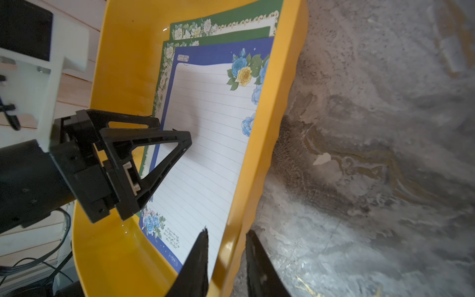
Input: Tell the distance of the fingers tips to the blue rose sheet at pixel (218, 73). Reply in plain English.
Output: Straight-line range from the fingertips to the blue rose sheet at pixel (218, 73): 0.149 meters.
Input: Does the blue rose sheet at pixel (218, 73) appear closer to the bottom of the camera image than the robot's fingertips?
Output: No.
